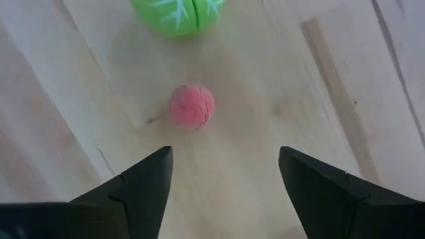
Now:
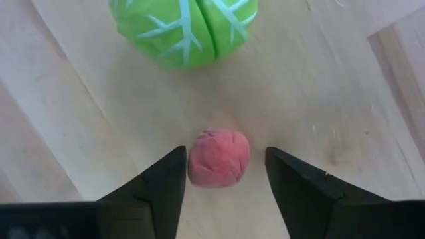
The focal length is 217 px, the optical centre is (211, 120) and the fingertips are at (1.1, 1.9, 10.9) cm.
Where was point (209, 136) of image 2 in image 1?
[184, 88]
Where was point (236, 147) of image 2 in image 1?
[203, 96]
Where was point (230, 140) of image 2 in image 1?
[198, 91]
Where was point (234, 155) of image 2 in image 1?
[201, 100]
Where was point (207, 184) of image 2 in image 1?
[183, 120]
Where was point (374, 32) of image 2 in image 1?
[304, 21]
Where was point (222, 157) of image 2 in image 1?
[193, 101]
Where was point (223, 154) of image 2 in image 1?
[194, 99]
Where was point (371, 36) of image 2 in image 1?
[301, 24]
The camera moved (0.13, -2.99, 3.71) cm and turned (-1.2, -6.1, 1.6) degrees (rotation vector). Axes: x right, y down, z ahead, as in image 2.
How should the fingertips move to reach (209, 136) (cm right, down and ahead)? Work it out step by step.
In image 1: (184, 88)
Lens distortion: small
Without the rotation = (184, 88) rotated by (1.2, 6.1, -1.6) degrees = (206, 84)
Parallax in y = 84 - 136 = -52 px
Pixels from centre = 84 - 120 = -36 px
Depth = (focal length · move down - pixels from centre · move ahead) / parallax = (217 · (-2.99) - (-36) · 3.71) / (-52) = (-648.83 - (-133.56)) / (-52) = -515.27 / (-52) = 9.9 cm
Right of the camera = (x - centre x) · depth / focal length = (209 - 211) · 9.9 / 217 = -0.1 cm
Down from the camera = (y - centre y) · depth / focal length = (136 - 120) · 9.9 / 217 = 0.7 cm
Offset = (right, down, depth) - fingertips = (-0.1, 0.7, 9.9) - (1.1, 1.9, 10.9) = (-1.2, -1.2, -1.0) cm
Would the fingertips close on that exact spot? maybe
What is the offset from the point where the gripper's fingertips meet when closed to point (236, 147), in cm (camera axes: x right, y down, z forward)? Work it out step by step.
In image 1: (203, 96)
Lens distortion: small
Without the rotation = (203, 96) rotated by (1.2, 6.1, -1.6) degrees = (225, 91)
Parallax in y = 91 - 147 = -56 px
Pixels from centre = 91 - 120 = -29 px
Depth = (focal length · move down - pixels from centre · move ahead) / parallax = (217 · (-2.99) - (-29) · 3.71) / (-56) = (-648.83 - (-107.59)) / (-56) = -541.24 / (-56) = 9.7 cm
Right of the camera = (x - centre x) · depth / focal length = (236 - 211) · 9.7 / 217 = 1.1 cm
Down from the camera = (y - centre y) · depth / focal length = (147 - 120) · 9.7 / 217 = 1.2 cm
Offset = (right, down, depth) - fingertips = (1.1, 1.2, 9.7) - (1.1, 1.9, 10.9) = (0.0, -0.7, -1.2) cm
Would the fingertips close on that exact spot? maybe
